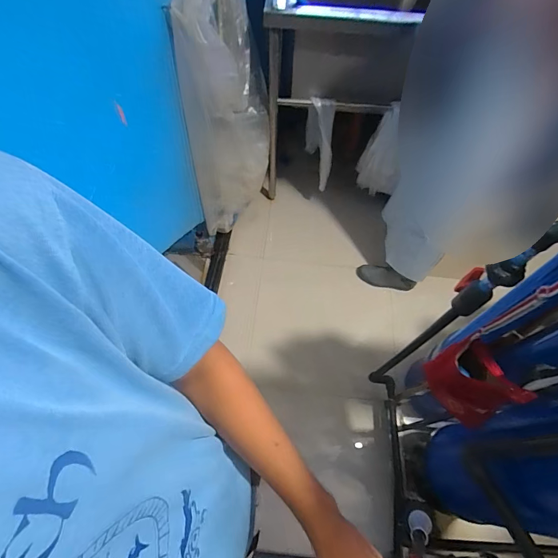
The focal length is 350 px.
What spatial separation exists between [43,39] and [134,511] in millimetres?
1038

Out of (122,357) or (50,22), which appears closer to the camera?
(122,357)

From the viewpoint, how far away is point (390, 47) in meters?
1.113

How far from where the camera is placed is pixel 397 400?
1.231 m

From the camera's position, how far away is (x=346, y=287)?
5.310ft

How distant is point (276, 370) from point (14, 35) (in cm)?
126.2

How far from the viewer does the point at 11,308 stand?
15.0cm

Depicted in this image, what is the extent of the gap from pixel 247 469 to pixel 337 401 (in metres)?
1.020

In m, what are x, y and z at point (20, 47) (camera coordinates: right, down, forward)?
(-0.620, -0.556, 0.834)

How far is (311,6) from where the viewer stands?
102.4 cm

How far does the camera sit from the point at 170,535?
0.268 meters

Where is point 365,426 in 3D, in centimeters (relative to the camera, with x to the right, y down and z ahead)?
(32.3, 55.0, 129.5)

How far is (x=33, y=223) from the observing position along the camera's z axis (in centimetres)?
15.4

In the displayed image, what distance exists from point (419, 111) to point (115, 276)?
1.379m

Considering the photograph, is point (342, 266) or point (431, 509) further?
point (342, 266)

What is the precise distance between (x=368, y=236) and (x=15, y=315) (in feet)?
5.460

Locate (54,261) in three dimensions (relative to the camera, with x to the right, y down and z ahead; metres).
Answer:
(-0.104, -0.008, 0.161)

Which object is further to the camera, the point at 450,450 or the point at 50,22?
the point at 450,450

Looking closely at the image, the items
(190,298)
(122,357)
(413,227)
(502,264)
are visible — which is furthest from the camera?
(413,227)

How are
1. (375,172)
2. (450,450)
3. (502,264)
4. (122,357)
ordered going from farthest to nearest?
(375,172) > (450,450) > (502,264) > (122,357)

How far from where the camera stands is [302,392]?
138.6cm

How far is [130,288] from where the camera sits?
222mm

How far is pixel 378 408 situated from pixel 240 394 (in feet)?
3.556
